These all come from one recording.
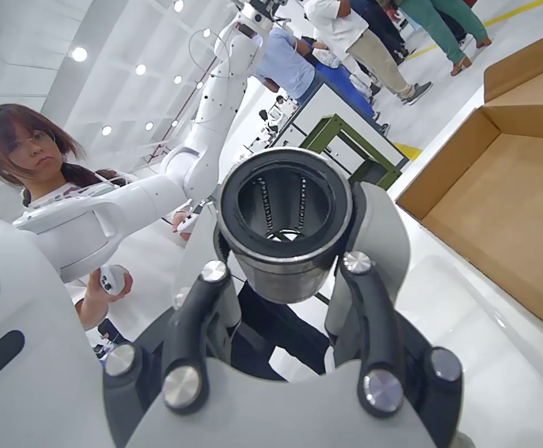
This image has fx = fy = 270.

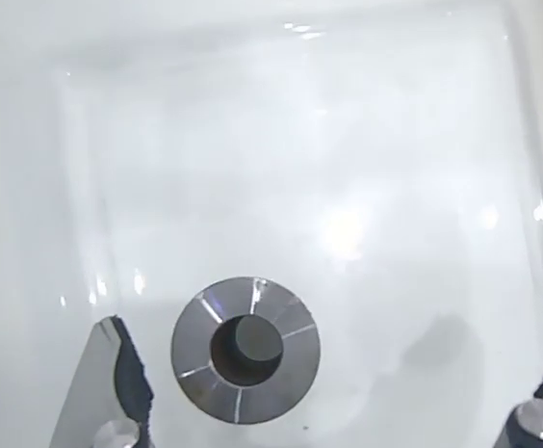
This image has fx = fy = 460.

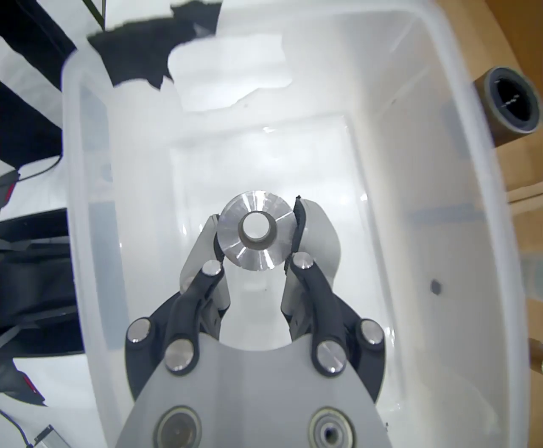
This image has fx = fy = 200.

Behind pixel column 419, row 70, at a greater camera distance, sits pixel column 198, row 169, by 3 inches.
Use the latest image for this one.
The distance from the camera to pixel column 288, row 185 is 7 inches.
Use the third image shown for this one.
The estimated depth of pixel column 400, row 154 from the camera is 5 inches.
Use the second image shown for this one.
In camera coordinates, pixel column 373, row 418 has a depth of 6 inches.
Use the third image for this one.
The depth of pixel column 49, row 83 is 32 inches.
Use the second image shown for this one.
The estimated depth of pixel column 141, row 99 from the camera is 7 inches.
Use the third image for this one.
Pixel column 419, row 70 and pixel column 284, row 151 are 4 inches apart.
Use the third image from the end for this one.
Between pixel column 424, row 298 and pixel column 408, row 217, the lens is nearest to pixel column 424, row 298.
